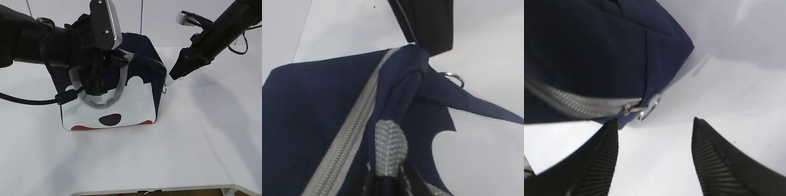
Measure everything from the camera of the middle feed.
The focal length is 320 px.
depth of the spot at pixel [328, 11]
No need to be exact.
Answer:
56 centimeters, roughly.
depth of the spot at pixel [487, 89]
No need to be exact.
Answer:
31 centimeters, roughly.
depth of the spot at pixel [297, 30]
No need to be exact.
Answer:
60 centimeters, roughly.
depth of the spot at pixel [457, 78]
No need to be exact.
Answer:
33 centimeters, roughly.
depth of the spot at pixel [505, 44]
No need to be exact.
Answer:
32 centimeters, roughly.
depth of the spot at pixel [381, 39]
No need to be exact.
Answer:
44 centimeters, roughly.
